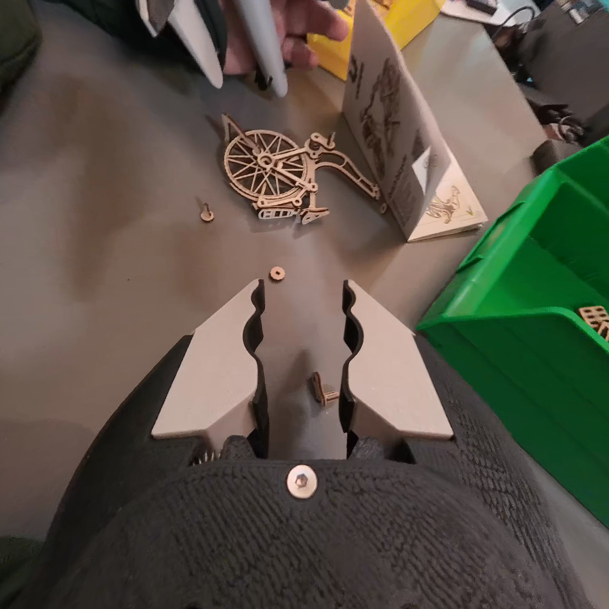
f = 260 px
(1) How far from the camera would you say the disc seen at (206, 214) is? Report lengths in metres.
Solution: 0.190 metres.
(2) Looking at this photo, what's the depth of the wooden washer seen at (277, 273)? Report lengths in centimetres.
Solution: 18.9 centimetres.
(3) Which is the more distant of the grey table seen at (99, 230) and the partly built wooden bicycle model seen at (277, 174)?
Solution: The partly built wooden bicycle model.
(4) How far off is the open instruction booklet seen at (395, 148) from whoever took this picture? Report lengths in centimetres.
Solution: 19.9 centimetres.
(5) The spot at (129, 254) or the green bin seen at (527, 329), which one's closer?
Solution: The green bin seen at (527, 329).
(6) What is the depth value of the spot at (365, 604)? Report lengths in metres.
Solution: 0.037 metres.
